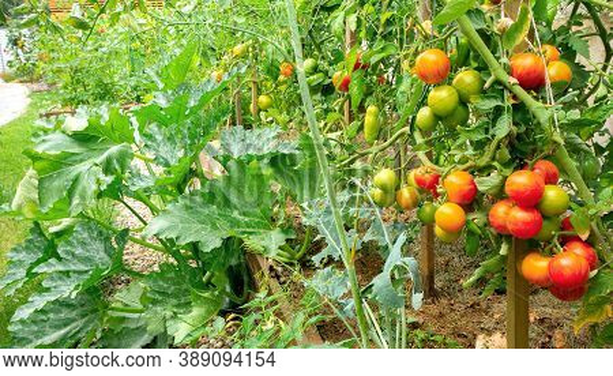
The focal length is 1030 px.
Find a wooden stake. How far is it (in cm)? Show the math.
Location: (516, 299)
Opposite edges: (515, 239), (518, 348)
Apparent size = sqrt((518 - 515)^2 + (348 - 239)^2) = 109 px
Physical size ≈ 17.9 cm
Distance = focal length * physical size / apparent size = 1030 * 17.9 / 109 = 169.1 cm
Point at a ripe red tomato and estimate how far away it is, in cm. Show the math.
Location: (568, 270)
Opposite edges: (549, 269), (589, 271)
Apparent size = sqrt((589 - 549)^2 + (271 - 269)^2) = 40 px
Physical size ≈ 5.8 cm
Distance = focal length * physical size / apparent size = 1030 * 5.8 / 40 = 149.3 cm
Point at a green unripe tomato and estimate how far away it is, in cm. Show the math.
Location: (372, 124)
Opposite edges: (371, 142), (372, 105)
Apparent size = sqrt((372 - 371)^2 + (142 - 105)^2) = 37 px
Physical size ≈ 8.1 cm
Distance = focal length * physical size / apparent size = 1030 * 8.1 / 37 = 225.5 cm
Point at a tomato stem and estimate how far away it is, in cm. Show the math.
Location: (531, 108)
Opposite edges: (463, 15), (602, 244)
Apparent size = sqrt((602 - 463)^2 + (244 - 15)^2) = 268 px
Physical size ≈ 41.3 cm
Distance = focal length * physical size / apparent size = 1030 * 41.3 / 268 = 158.7 cm
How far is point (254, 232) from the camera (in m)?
2.218
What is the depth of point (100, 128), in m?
2.219
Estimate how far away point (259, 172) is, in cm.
231.2
